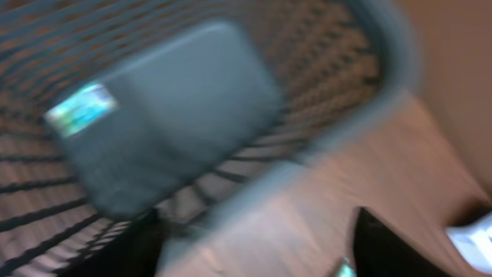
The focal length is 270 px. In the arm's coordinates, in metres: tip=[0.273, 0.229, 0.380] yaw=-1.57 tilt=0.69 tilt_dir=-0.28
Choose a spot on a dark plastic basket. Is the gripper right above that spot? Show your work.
Dark plastic basket: pixel (249, 64)
Where the gripper would land: (208, 199)
Gap right in the image ≈ 0.087 m
Gap up in the image ≈ 0.226 m
Image right, in the arm's axes = (cos(yaw), sin(yaw)) = (cos(-1.57), sin(-1.57)) = (0.001, -1.000)
Image up, in the arm's axes = (-sin(yaw), cos(yaw)) = (1.000, 0.001)
Move = gap right × image right + gap up × image up = 0.087 × (0.001, -1.000) + 0.226 × (1.000, 0.001) = (0.226, -0.087) m
Goal = tip + move = (0.273, 0.229) + (0.226, -0.087) = (0.499, 0.142) m
Distance to move = √(0.226² + (-0.087)²) = 0.242 m
Lined up (within 0.02 m)? 0.242 ≥ 0.02, so no
